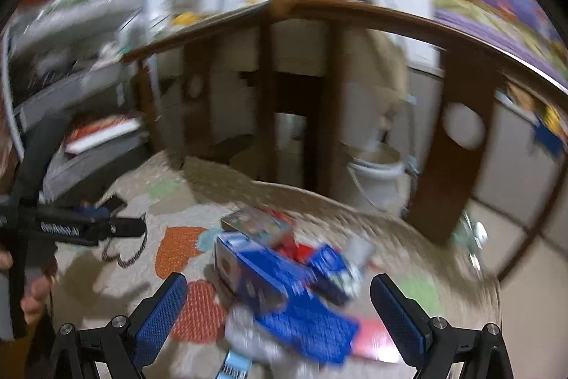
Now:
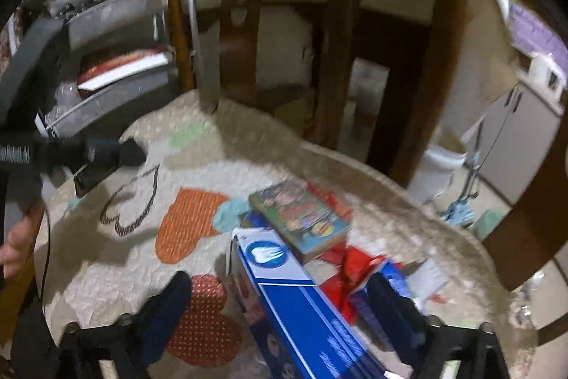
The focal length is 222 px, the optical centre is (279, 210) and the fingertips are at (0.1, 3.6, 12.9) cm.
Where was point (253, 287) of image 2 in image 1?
[233, 257]
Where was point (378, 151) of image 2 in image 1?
[308, 177]
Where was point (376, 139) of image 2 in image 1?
[306, 169]
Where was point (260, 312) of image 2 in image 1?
[239, 272]
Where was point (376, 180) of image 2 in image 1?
[308, 196]
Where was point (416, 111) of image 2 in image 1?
[322, 142]
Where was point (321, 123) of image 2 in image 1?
[262, 165]
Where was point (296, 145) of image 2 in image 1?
[248, 184]
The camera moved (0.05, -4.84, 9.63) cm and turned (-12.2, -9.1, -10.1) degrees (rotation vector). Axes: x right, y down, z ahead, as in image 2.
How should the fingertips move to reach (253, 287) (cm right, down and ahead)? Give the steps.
Match in image 1: (233, 257)
Lens distortion: small
With the camera's turn undone = (233, 257) rotated by (12.2, 9.1, 10.1) degrees = (266, 203)
Shift in y = 203 - 287 = -84 px
Pixels from centre = 203 - 210 = -7 px
Depth = (focal length * move down - pixels from centre * move ahead) / shift = (222 * (-4.84) - (-7) * 9.63) / (-84) = (-1074.48 - (-67.41)) / (-84) = -1007.07 / (-84) = 12.0 cm
Right of the camera: about -1.5 cm
Down from the camera: about 4.3 cm
From the fingertips = (right, down, depth) - fingertips = (-1.5, 4.3, 12.0) - (0.1, 3.6, 12.9) = (-1.6, 0.7, -0.9) cm
If I closed now, would that point be between the fingertips? yes
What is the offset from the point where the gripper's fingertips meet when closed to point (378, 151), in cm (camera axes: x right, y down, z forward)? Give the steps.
Match in image 1: (308, 177)
Lens distortion: too large to triangulate
Depth by eye: about 24.7 cm
Right of the camera: about 12.3 cm
Down from the camera: about -7.3 cm
From the fingertips = (right, down, depth) - fingertips = (12.3, -7.3, 24.7) - (0.1, 3.6, 12.9) = (12.2, -10.9, 11.8) cm
If I closed now, would that point be between the fingertips? no
